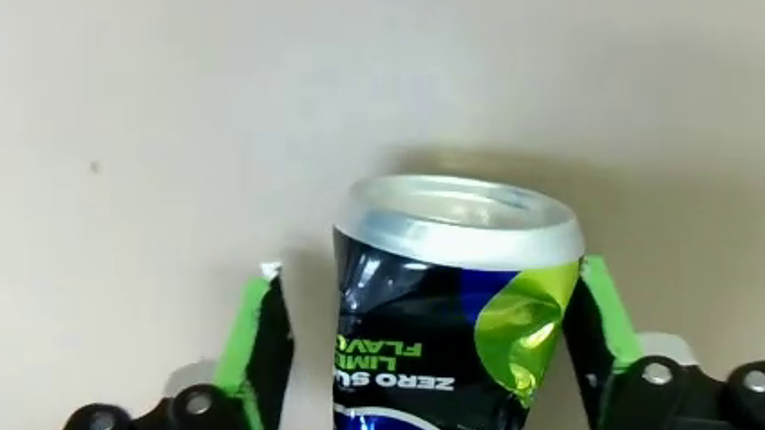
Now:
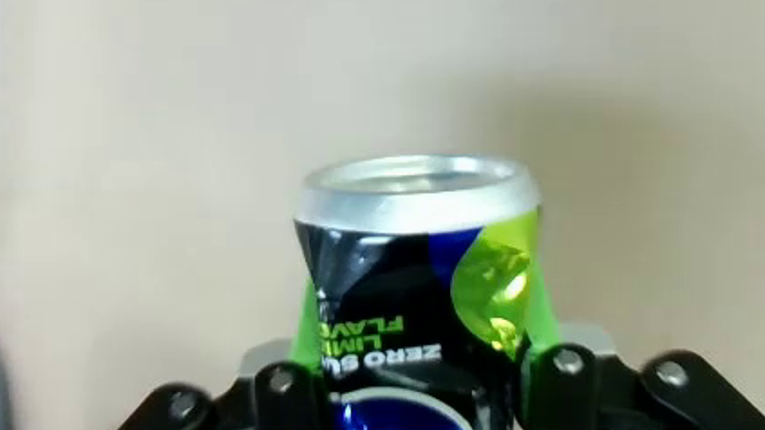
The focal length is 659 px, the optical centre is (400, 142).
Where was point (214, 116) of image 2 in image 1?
[25, 319]
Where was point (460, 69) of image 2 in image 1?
[294, 250]
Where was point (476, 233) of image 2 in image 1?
moved
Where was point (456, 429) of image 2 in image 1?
moved
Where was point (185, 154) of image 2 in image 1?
[10, 361]
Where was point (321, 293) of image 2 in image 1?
moved
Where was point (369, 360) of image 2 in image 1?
moved
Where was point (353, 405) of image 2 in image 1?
moved
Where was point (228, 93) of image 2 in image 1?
[31, 292]
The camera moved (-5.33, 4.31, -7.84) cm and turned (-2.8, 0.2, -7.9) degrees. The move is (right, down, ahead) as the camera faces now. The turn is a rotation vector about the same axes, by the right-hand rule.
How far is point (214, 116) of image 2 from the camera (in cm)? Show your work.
Same point in image 1: (25, 319)
Lens distortion: too large to triangulate
Estimated depth ≈ 26.9 cm
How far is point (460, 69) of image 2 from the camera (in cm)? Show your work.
Same point in image 1: (294, 250)
Lens distortion: small
With the camera's turn undone = (294, 250) rotated by (2.8, -0.2, 7.9) degrees = (281, 202)
Disparity in x = 281 - 460 = -179 px
Pixels from centre = 281 - 400 = -119 px
Depth = (focal length * move right - pixels from centre * move ahead) / disparity = (659 * (-5.33) - (-119) * (-7.84)) / (-179) = (-3512.47 - 932.96) / (-179) = -4445.43 / (-179) = 24.8 cm
